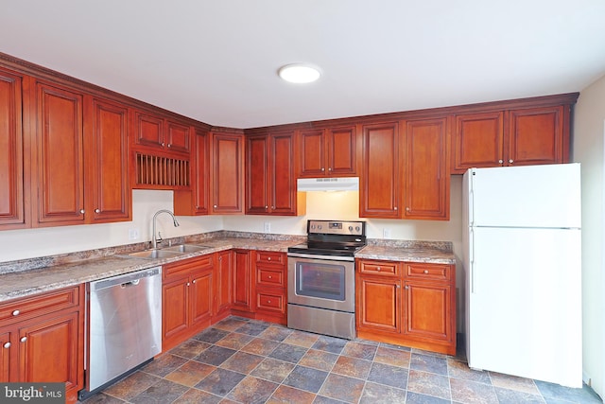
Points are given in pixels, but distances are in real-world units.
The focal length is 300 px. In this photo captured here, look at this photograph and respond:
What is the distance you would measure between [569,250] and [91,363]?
3.57 meters

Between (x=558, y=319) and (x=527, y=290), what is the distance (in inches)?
10.7

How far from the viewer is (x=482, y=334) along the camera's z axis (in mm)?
2461

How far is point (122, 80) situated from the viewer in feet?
7.57

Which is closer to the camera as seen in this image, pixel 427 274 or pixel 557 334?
pixel 557 334

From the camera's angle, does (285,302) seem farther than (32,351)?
Yes

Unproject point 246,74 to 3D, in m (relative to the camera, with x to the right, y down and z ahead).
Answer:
(-0.40, -0.92, 2.17)

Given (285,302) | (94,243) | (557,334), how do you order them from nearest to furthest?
(557,334), (94,243), (285,302)

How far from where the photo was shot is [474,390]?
7.45ft

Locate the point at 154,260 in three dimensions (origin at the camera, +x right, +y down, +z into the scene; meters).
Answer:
(-1.32, 0.52, 2.69)

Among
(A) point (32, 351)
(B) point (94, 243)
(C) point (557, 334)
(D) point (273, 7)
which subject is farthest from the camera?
(B) point (94, 243)

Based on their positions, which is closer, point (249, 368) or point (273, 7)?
point (273, 7)

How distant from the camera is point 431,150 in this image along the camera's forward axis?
10.0ft

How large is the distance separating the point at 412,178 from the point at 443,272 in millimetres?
977

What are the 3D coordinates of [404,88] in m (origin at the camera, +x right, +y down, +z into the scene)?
(0.83, -0.93, 2.46)

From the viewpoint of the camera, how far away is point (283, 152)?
12.2ft

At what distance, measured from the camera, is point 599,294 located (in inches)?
86.2

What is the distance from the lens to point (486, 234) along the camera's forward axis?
2.45 metres

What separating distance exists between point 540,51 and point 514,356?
7.22 ft

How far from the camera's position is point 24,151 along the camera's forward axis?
2.04 metres

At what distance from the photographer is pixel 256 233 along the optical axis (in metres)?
4.25

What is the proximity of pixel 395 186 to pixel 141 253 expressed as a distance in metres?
2.72

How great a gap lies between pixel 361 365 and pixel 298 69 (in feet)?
8.05
